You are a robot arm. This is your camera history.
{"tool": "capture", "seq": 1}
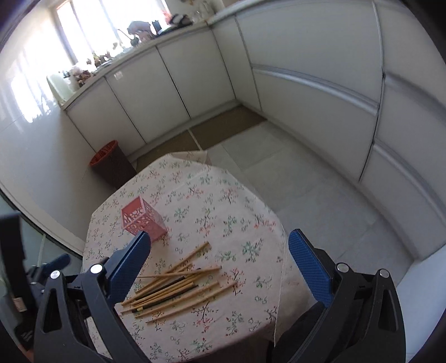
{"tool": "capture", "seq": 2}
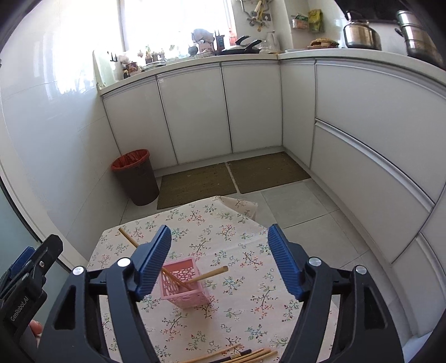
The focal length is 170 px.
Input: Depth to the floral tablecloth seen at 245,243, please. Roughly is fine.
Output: 428 mm
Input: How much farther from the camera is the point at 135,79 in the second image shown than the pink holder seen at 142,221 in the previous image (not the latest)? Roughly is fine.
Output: 448 mm
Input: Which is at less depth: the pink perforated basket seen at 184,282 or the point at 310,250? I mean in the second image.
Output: the pink perforated basket seen at 184,282
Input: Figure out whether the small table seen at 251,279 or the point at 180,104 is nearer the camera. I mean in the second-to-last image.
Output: the small table seen at 251,279
